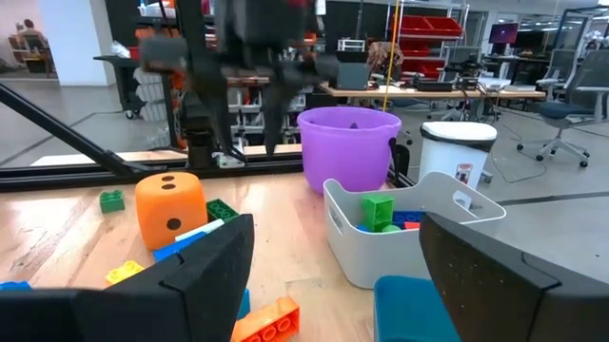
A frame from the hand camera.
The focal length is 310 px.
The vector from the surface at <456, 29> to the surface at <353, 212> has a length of 459.5 centimetres.
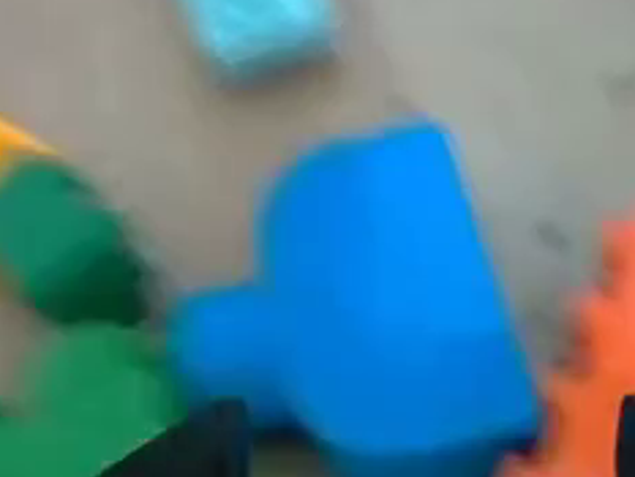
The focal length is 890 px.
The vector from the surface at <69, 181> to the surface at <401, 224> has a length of 6.8 centimetres.
